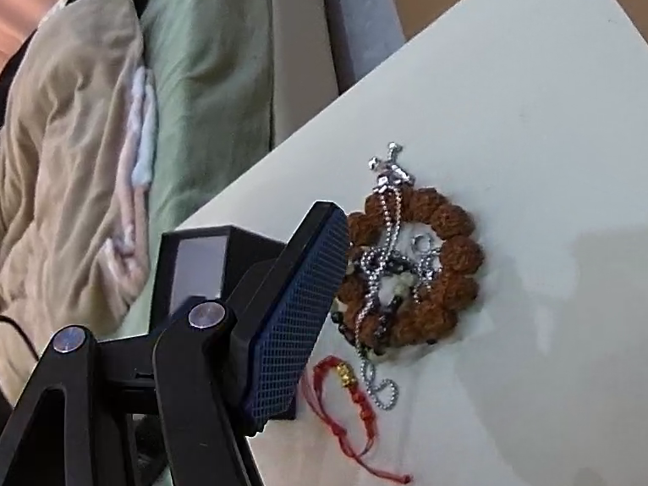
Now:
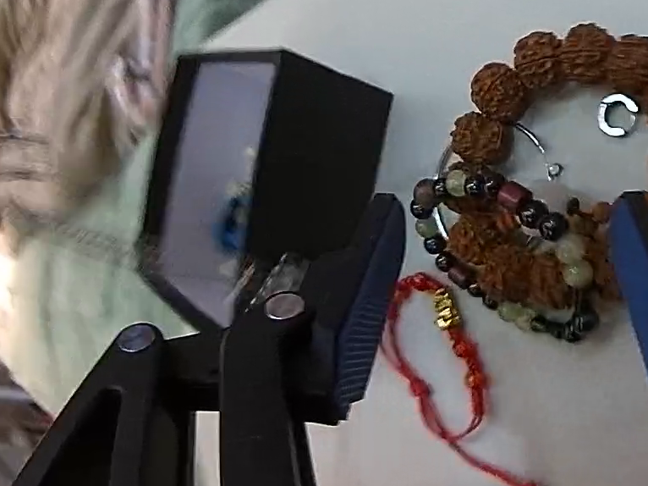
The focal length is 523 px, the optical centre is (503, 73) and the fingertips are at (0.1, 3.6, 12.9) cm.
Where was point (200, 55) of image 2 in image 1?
[176, 233]
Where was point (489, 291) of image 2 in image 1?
[375, 359]
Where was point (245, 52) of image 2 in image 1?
[206, 230]
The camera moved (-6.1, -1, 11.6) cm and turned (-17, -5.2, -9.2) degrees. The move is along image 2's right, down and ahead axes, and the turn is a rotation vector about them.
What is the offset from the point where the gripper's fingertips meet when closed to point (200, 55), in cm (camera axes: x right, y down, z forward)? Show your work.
Match in image 1: (176, 233)
Lens distortion: too large to triangulate
Depth ~ 22.0 cm
Right of the camera ~ -14.5 cm
Down from the camera ~ -0.9 cm
Offset = (right, down, depth) - fingertips = (-14.5, -0.9, 22.0) - (0.1, 3.6, 12.9) = (-14.6, -4.5, 9.1) cm
Between the fingers? no
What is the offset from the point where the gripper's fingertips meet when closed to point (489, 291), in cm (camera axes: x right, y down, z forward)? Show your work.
Match in image 1: (375, 359)
Lens distortion: too large to triangulate
Depth ~ 14.4 cm
Right of the camera ~ -0.4 cm
Down from the camera ~ 6.4 cm
Offset = (right, down, depth) - fingertips = (-0.4, 6.4, 14.4) - (0.1, 3.6, 12.9) = (-0.5, 2.8, 1.5) cm
Between the fingers? no
